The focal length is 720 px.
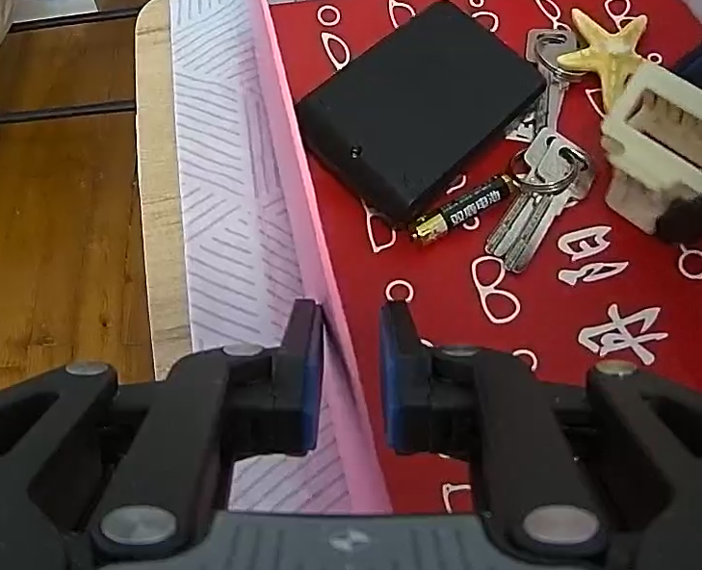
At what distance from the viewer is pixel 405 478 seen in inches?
8.13

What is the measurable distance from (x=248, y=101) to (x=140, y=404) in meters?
0.221

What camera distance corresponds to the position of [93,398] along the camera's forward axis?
8.6 centimetres

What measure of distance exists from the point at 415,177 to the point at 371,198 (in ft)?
0.060

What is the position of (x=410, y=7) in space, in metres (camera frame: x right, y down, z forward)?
(0.027, -0.124, 0.304)

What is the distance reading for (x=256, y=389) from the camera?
10.5 centimetres

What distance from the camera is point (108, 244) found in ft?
3.428

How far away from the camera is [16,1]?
3.889ft

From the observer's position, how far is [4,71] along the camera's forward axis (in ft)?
3.965

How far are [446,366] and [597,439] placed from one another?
2.7cm

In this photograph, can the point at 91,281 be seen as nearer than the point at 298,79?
No

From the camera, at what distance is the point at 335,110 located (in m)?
0.264

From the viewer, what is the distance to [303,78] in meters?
0.286

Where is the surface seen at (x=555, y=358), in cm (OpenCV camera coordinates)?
(6.8, 2.6, 23.6)

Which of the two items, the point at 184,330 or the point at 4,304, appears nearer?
the point at 184,330

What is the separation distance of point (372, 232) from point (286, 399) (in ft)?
0.538

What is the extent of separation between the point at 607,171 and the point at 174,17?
8.32 inches

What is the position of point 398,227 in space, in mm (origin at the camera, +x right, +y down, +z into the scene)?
(17, -21, 262)

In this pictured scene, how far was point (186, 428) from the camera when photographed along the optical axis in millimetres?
81

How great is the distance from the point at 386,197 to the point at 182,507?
0.200 meters

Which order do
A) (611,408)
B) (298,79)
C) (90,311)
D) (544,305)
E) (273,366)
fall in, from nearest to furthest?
(611,408)
(273,366)
(544,305)
(298,79)
(90,311)

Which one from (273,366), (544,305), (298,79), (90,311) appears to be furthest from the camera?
(90,311)
